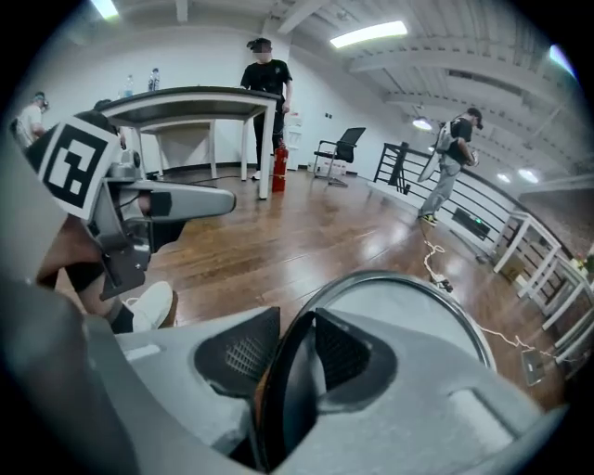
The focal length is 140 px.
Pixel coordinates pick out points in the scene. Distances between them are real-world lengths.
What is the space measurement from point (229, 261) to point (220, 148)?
246.4 cm

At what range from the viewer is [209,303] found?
348mm

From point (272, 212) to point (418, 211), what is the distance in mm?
2306

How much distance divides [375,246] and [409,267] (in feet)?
0.729

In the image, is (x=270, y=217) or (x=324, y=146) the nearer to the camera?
(x=270, y=217)

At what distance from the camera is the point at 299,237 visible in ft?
2.304

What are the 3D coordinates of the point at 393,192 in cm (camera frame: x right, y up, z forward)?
(187.8, 92.4, 242.1)

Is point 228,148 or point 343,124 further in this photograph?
point 343,124

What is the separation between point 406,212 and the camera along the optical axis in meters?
1.540

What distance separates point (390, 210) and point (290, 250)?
1.444m

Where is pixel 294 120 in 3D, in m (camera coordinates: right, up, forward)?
(-0.088, 2.127, 2.059)

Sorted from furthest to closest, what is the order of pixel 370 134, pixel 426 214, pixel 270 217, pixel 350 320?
pixel 370 134, pixel 426 214, pixel 270 217, pixel 350 320

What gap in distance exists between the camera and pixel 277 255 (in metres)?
0.565

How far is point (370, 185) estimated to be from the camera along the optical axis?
108.71 inches

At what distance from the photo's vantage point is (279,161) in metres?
1.146

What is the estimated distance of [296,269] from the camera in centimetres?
51.8

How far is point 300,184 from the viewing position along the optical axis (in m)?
1.694
